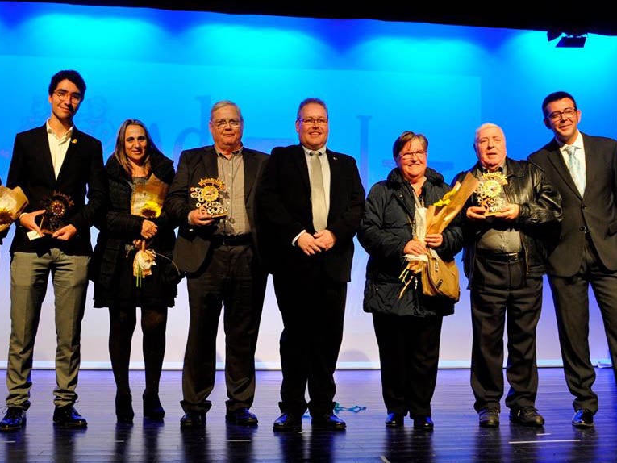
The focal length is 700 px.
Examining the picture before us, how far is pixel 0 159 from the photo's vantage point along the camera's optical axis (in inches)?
259

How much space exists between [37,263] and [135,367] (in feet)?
11.6

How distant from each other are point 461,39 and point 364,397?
431cm

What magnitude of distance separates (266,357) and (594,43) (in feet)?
16.2

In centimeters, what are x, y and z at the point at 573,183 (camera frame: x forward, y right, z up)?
(375, 139, 25)

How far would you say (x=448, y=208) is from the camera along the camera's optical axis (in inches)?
136

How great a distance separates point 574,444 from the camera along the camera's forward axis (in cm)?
307

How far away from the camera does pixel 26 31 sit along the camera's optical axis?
6.76 metres

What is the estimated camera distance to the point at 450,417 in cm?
388

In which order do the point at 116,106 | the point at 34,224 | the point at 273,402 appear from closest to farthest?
the point at 34,224 < the point at 273,402 < the point at 116,106

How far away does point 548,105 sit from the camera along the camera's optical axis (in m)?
3.82

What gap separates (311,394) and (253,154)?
1.29 m

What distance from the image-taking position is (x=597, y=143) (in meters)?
3.79

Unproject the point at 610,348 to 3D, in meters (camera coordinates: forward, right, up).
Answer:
(3.71, 1.57, -0.61)

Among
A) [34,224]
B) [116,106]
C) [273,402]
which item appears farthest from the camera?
[116,106]

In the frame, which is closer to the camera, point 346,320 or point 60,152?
point 60,152

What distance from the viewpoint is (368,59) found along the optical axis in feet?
23.9

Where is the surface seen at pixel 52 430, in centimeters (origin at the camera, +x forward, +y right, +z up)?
(326, -120, -93)

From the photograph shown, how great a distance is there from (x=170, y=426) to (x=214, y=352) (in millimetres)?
431

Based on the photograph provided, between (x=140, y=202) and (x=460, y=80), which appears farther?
(x=460, y=80)

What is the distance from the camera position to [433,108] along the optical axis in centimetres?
733

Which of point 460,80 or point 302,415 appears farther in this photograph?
point 460,80

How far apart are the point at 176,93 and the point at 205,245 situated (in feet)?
12.4
